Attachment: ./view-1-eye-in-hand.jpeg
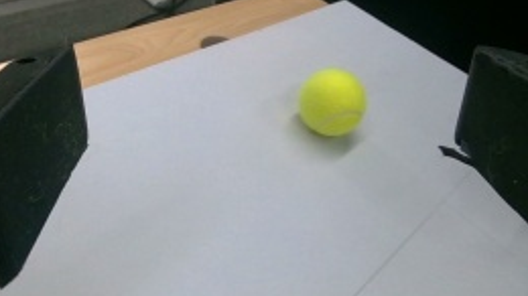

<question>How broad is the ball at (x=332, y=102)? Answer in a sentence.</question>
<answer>I'd say 6.5 cm.</answer>
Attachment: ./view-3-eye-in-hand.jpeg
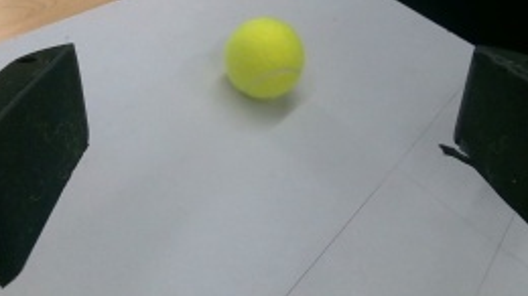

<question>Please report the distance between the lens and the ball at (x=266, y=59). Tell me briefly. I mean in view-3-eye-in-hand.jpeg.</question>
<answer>Approximately 33.9 cm.</answer>
